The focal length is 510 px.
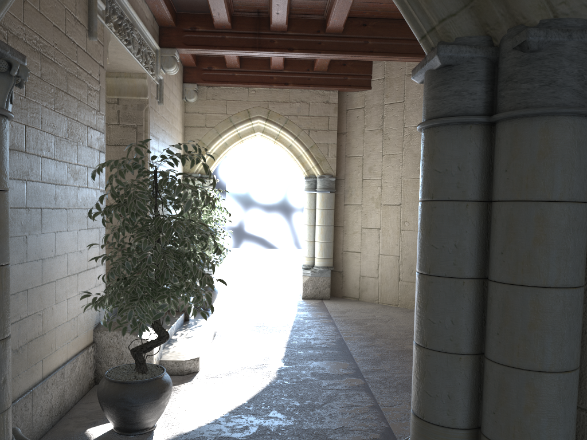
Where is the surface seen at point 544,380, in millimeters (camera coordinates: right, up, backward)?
(685, -374, -1384)

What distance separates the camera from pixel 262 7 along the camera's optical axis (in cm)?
523

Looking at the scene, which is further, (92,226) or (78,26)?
(92,226)

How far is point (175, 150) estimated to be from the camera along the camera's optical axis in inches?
253

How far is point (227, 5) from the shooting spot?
15.8 feet

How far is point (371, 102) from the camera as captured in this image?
274 inches

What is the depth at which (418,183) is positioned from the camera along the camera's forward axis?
257 inches

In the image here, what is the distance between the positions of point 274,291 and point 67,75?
17.1 ft

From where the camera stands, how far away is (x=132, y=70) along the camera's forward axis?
188 inches

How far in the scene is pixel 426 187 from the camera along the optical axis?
1592mm

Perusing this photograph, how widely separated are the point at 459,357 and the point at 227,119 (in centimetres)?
604

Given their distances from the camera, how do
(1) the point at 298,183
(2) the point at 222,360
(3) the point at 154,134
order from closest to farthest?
(2) the point at 222,360 → (3) the point at 154,134 → (1) the point at 298,183

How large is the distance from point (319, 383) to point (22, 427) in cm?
193

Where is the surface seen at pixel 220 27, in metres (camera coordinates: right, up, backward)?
(-0.77, 2.27, -5.34)

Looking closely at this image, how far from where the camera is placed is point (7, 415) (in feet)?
5.31

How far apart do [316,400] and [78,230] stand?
1895mm

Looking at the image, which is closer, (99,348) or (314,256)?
(99,348)

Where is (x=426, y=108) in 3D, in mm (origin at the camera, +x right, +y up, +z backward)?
(417, 425, -1597)

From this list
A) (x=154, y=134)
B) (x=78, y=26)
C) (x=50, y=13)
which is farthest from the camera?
(x=154, y=134)

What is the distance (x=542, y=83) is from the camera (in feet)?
4.42

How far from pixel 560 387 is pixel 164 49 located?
16.7ft

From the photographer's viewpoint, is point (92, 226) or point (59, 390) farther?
point (92, 226)

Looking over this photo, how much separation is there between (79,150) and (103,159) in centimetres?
46
